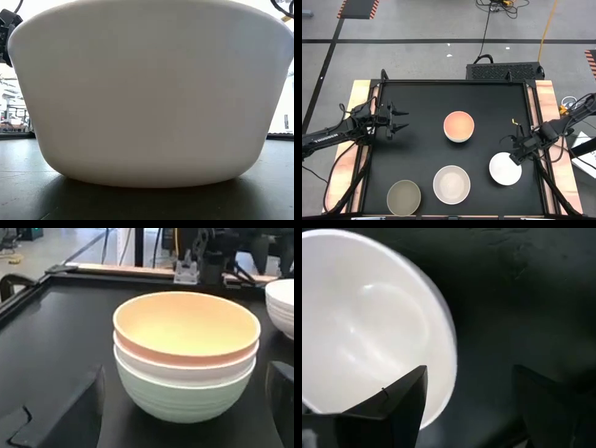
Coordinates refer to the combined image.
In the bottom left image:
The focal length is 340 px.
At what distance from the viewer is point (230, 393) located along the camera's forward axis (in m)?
0.31

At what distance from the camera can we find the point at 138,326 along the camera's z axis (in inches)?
14.95

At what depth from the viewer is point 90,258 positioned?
3380 mm

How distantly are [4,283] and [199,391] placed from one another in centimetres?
53.7

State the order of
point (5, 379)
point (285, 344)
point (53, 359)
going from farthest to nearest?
1. point (285, 344)
2. point (53, 359)
3. point (5, 379)

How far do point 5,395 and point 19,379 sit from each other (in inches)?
1.30

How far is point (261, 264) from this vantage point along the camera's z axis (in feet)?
2.00

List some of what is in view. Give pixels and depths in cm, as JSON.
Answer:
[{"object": "pale bowl", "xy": [185, 389], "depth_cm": 30.3}]

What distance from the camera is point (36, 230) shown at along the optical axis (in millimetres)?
4016

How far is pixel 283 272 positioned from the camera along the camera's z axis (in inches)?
22.56

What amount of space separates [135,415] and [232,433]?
10.6 cm

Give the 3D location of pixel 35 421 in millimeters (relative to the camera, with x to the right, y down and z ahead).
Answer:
(-22, 16, 69)

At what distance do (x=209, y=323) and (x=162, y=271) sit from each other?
450 millimetres

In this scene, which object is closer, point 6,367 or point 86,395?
point 86,395

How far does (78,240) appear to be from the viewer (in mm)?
4120

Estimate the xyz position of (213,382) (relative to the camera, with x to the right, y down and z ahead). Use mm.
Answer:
(59, 39, 302)

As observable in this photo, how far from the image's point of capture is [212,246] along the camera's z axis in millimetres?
713

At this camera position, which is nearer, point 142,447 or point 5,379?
point 142,447
